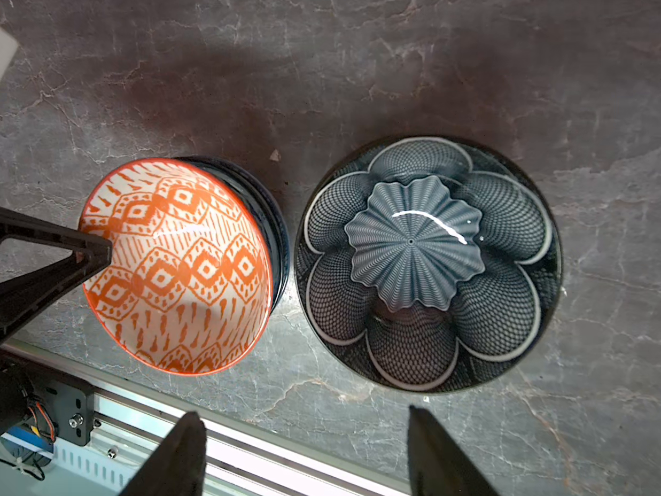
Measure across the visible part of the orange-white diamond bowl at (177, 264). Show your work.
Real size ≈ 12.4 cm
Edge pixels: (169, 159), (185, 375)
Size in pixels = √((185 - 169)² + (375 - 159)²) = 217 px
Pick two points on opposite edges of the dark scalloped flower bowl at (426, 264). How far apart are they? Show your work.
Real size ≈ 11.4 cm
Edge pixels: (294, 264), (561, 264)
Size in pixels = 561 - 294 = 267 px
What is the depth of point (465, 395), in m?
0.278
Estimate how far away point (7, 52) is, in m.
0.147
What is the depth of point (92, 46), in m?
0.298
